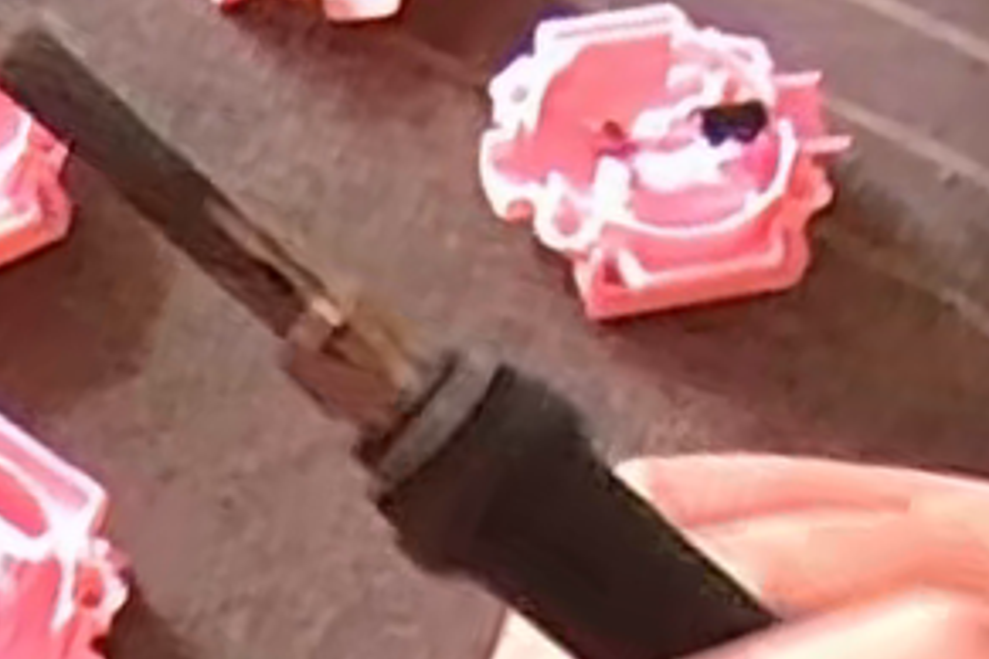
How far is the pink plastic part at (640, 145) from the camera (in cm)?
35.9
